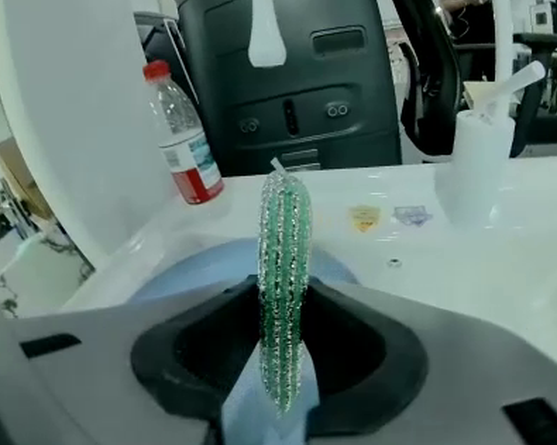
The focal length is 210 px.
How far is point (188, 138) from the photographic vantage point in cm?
23.8

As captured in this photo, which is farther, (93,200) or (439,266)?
(93,200)

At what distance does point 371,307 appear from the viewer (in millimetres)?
78

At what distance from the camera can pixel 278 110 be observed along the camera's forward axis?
0.47 meters

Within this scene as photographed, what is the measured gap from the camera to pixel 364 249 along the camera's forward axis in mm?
226

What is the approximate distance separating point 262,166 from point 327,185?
32.7 centimetres

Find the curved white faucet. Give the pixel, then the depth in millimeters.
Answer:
(267, 37), 120 millimeters

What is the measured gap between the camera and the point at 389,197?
0.25 meters

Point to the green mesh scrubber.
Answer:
(286, 262)

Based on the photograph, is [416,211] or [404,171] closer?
[416,211]

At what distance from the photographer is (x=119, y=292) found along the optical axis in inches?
9.35

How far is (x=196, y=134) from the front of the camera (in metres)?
0.24

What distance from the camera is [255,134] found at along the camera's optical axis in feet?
1.73

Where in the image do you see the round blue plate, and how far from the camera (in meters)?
[185, 275], 0.254 meters

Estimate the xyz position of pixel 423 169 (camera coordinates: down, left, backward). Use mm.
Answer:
(-64, -200, -251)

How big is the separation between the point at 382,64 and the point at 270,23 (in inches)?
17.04

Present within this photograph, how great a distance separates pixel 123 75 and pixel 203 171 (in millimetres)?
252

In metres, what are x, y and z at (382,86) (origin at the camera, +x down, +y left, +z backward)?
(-0.318, -0.258, -0.412)

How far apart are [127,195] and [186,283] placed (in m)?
0.21

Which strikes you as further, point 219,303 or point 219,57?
point 219,57
